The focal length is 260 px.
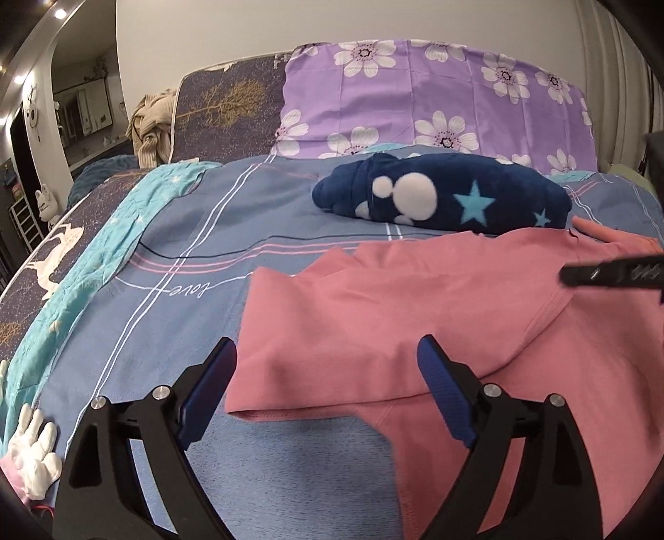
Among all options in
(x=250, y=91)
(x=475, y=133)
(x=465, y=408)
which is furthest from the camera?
(x=250, y=91)

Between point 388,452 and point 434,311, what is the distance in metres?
0.109

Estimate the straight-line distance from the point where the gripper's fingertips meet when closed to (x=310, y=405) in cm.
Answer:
4.5

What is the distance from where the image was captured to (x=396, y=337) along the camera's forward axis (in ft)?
0.543

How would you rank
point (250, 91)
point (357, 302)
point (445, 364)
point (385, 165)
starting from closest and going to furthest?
point (445, 364)
point (357, 302)
point (385, 165)
point (250, 91)

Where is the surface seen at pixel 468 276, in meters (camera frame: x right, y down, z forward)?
(0.128, 0.005, 0.209)

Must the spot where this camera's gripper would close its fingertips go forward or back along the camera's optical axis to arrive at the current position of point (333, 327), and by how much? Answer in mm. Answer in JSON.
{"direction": "forward", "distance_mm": 46}

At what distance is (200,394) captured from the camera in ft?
0.235

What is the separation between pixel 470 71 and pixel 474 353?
1.065 m

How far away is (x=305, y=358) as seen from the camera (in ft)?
0.504

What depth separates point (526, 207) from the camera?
235mm

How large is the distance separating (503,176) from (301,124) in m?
0.742

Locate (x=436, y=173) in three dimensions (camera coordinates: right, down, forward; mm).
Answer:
(139, -125, 292)

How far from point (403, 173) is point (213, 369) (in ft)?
1.036

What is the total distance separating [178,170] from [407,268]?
1.849ft

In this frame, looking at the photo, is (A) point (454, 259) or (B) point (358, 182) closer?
(A) point (454, 259)

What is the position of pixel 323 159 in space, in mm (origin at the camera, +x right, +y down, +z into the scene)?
(-14, -300, 649)

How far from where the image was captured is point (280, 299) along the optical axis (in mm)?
195

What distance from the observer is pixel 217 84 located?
78.9cm

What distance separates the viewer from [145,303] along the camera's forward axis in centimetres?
26.7

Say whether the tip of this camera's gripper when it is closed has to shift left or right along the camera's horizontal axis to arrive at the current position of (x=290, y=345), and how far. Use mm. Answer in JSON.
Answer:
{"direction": "left", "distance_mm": 25}

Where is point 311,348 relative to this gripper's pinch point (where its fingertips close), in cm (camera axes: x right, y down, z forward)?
(-1.1, 1.5, 2.9)

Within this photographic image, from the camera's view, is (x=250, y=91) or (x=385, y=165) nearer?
(x=385, y=165)

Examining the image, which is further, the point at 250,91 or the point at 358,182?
the point at 250,91

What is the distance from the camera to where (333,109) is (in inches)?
30.35

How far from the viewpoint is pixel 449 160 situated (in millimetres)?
292

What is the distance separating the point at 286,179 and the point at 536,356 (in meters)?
0.524
